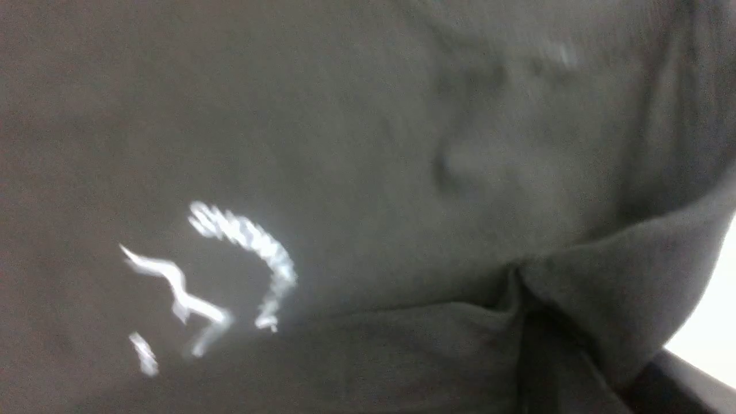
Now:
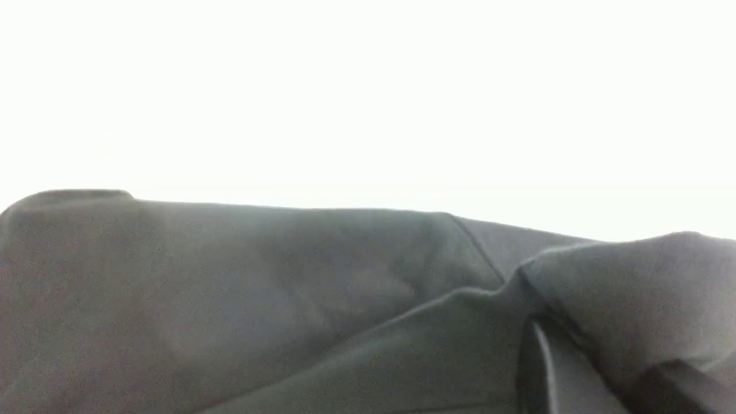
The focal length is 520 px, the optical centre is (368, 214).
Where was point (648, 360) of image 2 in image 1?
on the gripper
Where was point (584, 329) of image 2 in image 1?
on the gripper
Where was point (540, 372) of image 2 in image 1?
on the gripper
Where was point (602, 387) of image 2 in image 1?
on the gripper
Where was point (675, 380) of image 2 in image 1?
on the gripper
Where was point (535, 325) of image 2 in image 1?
on the gripper
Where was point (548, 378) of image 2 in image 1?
on the gripper
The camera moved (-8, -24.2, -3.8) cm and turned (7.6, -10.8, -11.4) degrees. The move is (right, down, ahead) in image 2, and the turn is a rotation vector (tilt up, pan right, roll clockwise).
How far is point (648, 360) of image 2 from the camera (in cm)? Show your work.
Same point in image 1: it moves with the camera, so can't triangulate
Estimated depth ≈ 9.8 cm
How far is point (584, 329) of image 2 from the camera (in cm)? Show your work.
Same point in image 1: it moves with the camera, so can't triangulate
Estimated depth ≈ 10.8 cm
